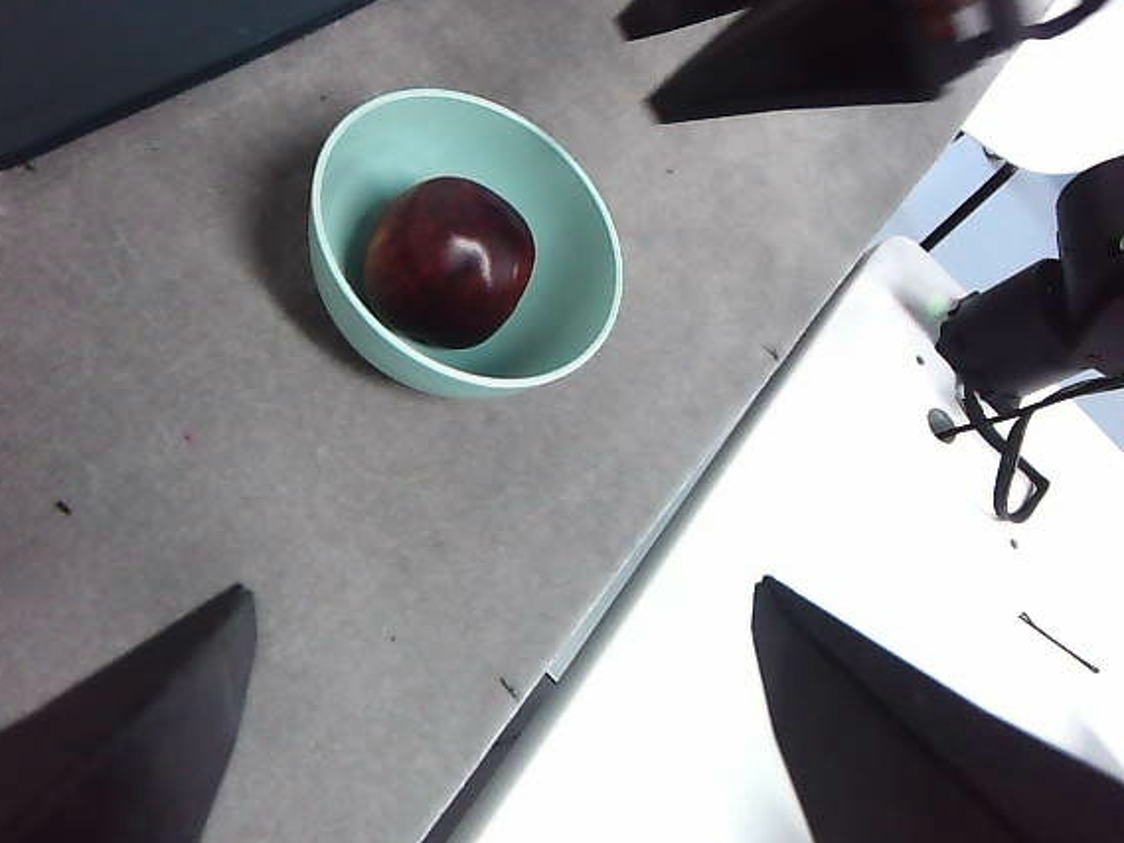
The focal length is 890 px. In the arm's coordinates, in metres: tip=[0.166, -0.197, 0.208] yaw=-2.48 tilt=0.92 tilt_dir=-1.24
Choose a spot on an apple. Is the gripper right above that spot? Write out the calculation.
Apple: at (449, 259)
Spot straight below the gripper: (272, 759)
Error right in the image ≈ 0.032 m
Error up in the image ≈ 0.158 m
Image right, in the arm's axes = (cos(yaw), sin(yaw)) = (cos(-2.48), sin(-2.48)) = (-0.789, -0.614)
Image up, in the arm's axes = (-sin(yaw), cos(yaw)) = (0.614, -0.789)
Move = error right × image right + error up × image up = 0.032 × (-0.789, -0.614) + 0.158 × (0.614, -0.789) = (0.072, -0.144) m
Goal = tip + move = (0.166, -0.197) + (0.072, -0.144) = (0.238, -0.341) m
Distance to move = √(0.072² + (-0.144)²) = 0.161 m
Lined up (within 0.02 m)? 0.161 ≥ 0.02, so no
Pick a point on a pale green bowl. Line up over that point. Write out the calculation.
Pale green bowl: at (409, 137)
Spot straight below the gripper: (272, 759)
Error right in the image ≈ 0.019 m
Error up in the image ≈ 0.222 m
Image right, in the arm's axes = (cos(yaw), sin(yaw)) = (cos(-2.48), sin(-2.48)) = (-0.789, -0.614)
Image up, in the arm's axes = (-sin(yaw), cos(yaw)) = (0.614, -0.789)
Move = error right × image right + error up × image up = 0.019 × (-0.789, -0.614) + 0.222 × (0.614, -0.789) = (0.121, -0.187) m
Goal = tip + move = (0.166, -0.197) + (0.121, -0.187) = (0.287, -0.384) m
Distance to move = √(0.121² + (-0.187)²) = 0.223 m
Lined up before moving (within 0.02 m)? 0.223 ≥ 0.02, so no
